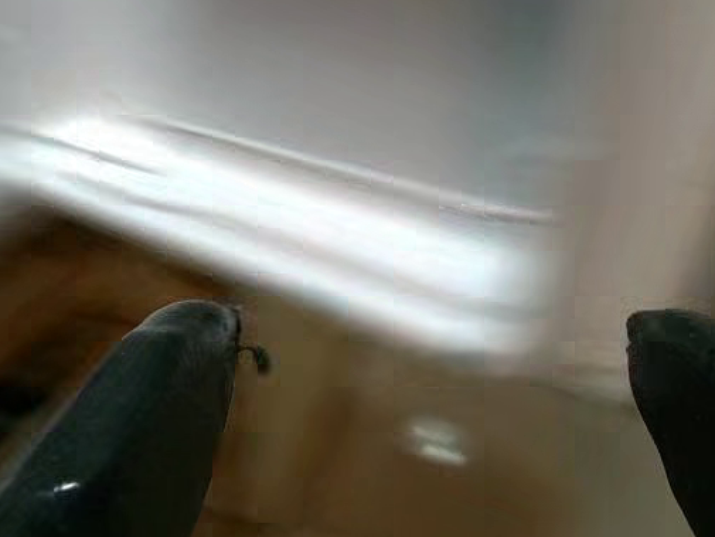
the spot at pixel (106, 476) / the spot at pixel (197, 483) distance (inches): 1
the spot at pixel (187, 495) distance from viewpoint (inches): 3
Euclidean the spot at pixel (702, 359)–the spot at pixel (180, 534) (inches): 3
